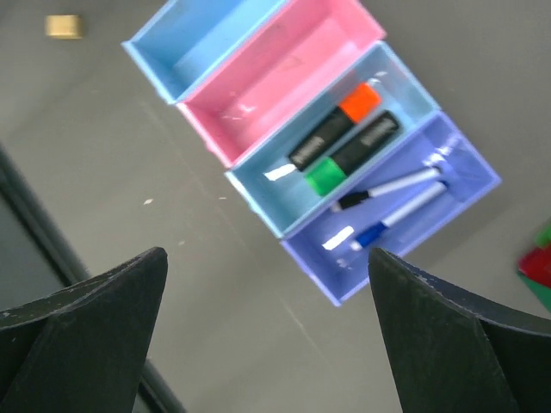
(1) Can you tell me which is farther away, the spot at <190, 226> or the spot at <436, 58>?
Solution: spot at <190, 226>
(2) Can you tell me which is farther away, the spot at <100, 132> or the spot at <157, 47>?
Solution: spot at <100, 132>
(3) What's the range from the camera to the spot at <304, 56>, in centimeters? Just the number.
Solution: 34.3
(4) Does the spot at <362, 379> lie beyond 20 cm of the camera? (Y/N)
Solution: Y.
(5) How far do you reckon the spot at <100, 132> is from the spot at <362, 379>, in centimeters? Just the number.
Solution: 41.0
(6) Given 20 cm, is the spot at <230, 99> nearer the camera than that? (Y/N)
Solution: N.
